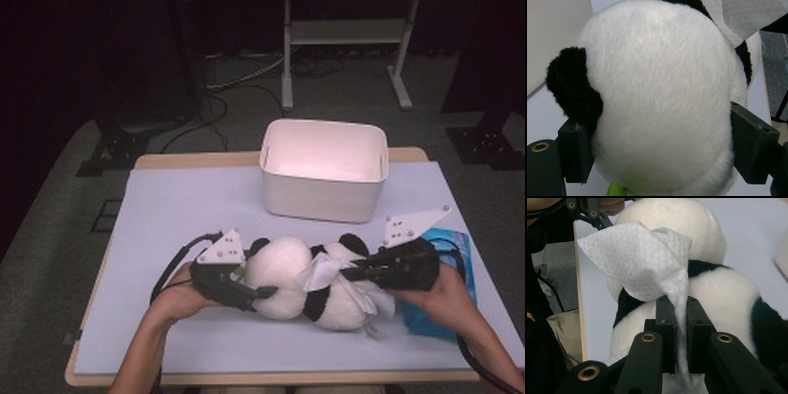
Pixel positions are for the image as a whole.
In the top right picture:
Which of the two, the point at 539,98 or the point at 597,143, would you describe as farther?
the point at 539,98

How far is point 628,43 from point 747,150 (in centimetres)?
7.2

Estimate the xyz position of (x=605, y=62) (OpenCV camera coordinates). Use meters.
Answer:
(-0.026, -0.018, 0.086)

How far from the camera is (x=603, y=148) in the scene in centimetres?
7.9

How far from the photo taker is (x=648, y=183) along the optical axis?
0.326ft

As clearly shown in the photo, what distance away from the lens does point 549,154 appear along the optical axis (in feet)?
0.191

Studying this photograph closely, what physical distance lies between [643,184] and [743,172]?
51 mm

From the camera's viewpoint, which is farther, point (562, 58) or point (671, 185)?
point (671, 185)

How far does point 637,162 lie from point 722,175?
0.144 feet

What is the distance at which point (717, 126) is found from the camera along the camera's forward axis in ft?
0.302

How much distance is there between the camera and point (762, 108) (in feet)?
0.831

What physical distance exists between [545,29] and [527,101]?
108 mm

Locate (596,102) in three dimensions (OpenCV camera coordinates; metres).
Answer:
(-0.030, 0.002, 0.086)

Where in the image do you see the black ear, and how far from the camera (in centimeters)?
[573,95], 8.2 centimeters

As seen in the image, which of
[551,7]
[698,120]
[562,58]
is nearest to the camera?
[562,58]

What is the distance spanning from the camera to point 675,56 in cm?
8.8

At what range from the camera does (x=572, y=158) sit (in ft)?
0.227

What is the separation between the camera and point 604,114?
3.31 inches
